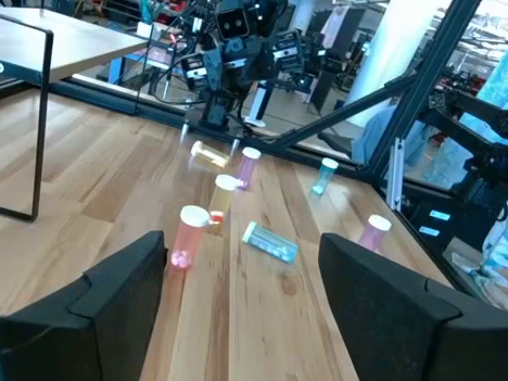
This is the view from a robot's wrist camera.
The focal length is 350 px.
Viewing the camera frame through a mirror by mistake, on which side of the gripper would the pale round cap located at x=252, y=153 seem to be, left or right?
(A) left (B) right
(A) left
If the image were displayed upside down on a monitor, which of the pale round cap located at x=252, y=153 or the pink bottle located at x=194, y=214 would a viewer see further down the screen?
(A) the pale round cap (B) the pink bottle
(A) the pale round cap
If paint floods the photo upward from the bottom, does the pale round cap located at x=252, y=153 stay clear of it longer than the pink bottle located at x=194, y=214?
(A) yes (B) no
(A) yes
